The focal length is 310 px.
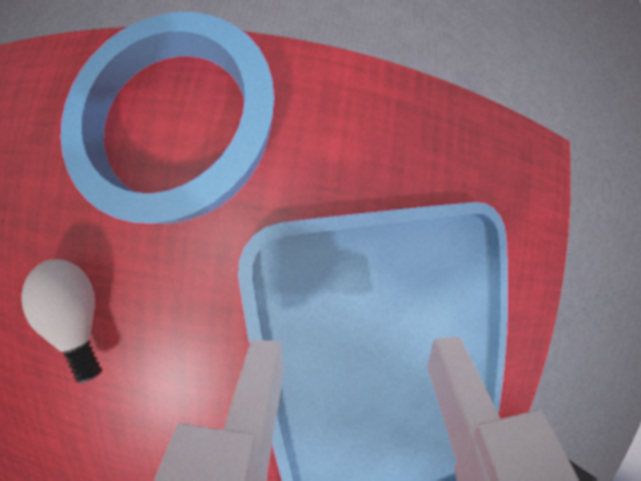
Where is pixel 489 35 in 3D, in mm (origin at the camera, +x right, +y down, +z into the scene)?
(785, -955, 1086)

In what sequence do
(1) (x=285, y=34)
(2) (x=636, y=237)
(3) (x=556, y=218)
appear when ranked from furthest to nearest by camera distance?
(2) (x=636, y=237), (1) (x=285, y=34), (3) (x=556, y=218)

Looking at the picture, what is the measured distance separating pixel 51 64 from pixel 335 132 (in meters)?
0.18

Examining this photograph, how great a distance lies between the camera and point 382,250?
0.502ft

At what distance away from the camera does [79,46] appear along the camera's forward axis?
0.385 ft

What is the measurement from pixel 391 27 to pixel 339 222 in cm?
120.7

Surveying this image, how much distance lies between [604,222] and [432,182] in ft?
6.45

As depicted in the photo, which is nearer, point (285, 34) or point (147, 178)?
point (147, 178)

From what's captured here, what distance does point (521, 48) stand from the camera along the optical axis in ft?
3.71

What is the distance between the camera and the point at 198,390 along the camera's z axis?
0.14 metres

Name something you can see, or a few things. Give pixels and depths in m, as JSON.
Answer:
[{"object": "bulb", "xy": [63, 313], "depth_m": 0.096}, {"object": "tray", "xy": [374, 333], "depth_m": 0.154}]

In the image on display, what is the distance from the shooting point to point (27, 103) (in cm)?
11.2

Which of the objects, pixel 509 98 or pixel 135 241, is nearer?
pixel 135 241

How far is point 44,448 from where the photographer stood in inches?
4.65

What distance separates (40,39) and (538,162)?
0.34m

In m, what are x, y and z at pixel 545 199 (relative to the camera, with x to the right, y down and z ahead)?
(0.160, -0.029, 0.181)

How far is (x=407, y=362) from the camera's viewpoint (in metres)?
0.16

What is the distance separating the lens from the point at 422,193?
6.29 inches
